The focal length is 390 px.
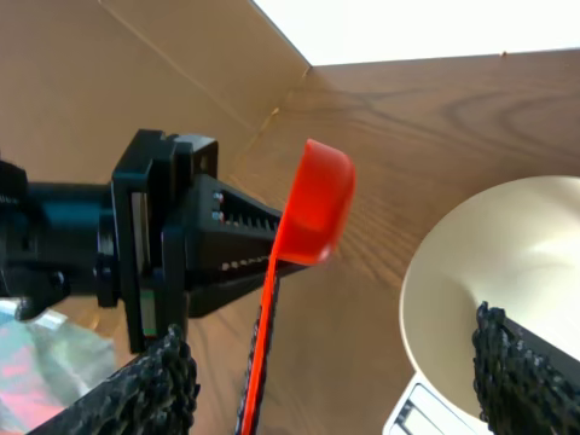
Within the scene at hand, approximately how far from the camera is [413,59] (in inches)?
25.40

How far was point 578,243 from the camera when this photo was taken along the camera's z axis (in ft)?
0.84

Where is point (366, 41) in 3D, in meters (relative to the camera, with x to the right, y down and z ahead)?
(0.140, -0.317, 0.695)

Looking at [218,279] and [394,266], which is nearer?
[218,279]

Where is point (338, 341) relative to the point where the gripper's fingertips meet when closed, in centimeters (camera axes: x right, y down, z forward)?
(4.9, 10.7, 35.0)

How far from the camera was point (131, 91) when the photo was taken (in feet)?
2.73

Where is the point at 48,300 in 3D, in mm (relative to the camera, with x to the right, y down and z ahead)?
(-102, 35, 174)

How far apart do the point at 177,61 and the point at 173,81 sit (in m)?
0.04

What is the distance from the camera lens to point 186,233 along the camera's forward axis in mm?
165

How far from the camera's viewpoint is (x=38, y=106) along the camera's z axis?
2.563 ft

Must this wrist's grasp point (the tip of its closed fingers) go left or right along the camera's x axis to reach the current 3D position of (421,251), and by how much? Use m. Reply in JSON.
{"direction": "right", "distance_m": 0.094}

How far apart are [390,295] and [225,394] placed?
273 mm

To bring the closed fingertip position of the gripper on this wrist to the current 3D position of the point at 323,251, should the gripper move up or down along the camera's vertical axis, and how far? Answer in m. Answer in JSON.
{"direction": "up", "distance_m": 0.019}

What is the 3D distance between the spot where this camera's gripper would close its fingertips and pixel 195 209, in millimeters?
108

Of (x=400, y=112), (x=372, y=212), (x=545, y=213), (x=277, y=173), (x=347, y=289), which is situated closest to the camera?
(x=545, y=213)

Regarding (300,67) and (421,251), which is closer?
(421,251)

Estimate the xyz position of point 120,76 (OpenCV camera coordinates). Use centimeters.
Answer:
(-34.2, -28.6, 81.9)

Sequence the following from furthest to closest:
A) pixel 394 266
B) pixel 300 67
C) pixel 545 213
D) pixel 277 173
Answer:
pixel 300 67 → pixel 277 173 → pixel 394 266 → pixel 545 213

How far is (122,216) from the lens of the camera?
0.16 meters

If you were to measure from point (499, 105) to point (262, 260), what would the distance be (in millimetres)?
407

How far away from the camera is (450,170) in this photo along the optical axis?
1.508ft

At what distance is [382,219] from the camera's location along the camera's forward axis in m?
0.50

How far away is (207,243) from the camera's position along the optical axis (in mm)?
170

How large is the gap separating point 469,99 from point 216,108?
583mm

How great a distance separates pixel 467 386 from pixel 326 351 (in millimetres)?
216

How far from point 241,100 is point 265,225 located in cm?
77.5

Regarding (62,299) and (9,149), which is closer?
(62,299)
